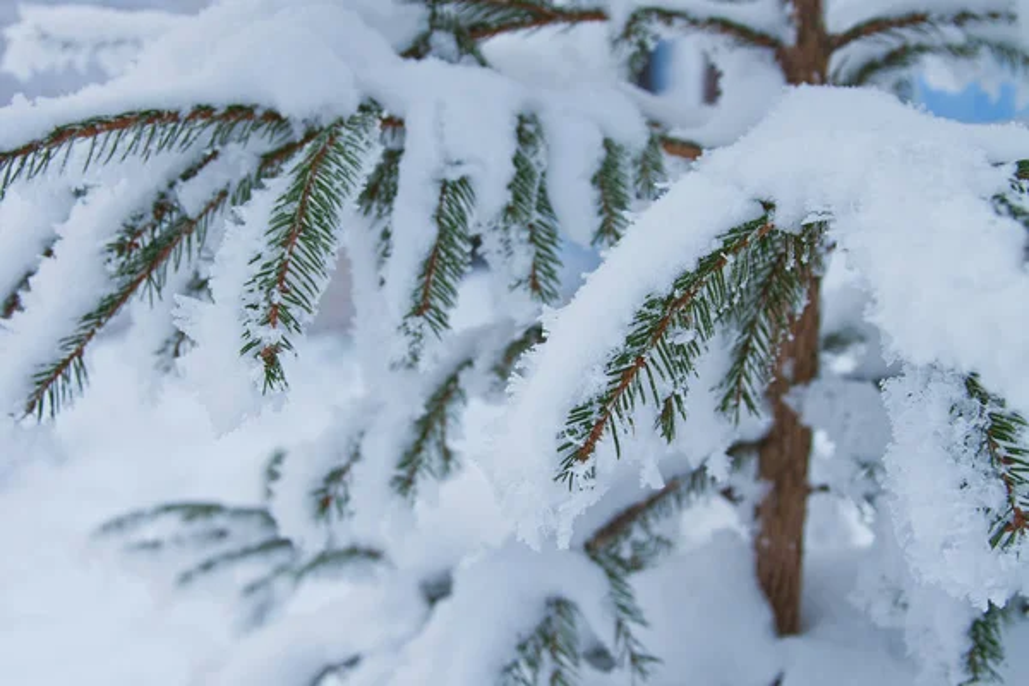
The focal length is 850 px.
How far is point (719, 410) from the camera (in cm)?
47.7
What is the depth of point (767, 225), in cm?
35.1
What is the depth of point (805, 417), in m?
0.657
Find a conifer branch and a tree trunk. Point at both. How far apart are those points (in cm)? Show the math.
Conifer branch: pixel (141, 270), depth ≈ 43.3 cm
Tree trunk: pixel (786, 475), depth ≈ 68.6 cm
Difference in the image plane ≈ 43.5 cm
Depth difference = 68.6 - 43.3 = 25.3 cm
Straight-line distance = sqrt(difference in the image plane^2 + depth difference^2) = sqrt(43.5^2 + 25.3^2) = 50.3 cm
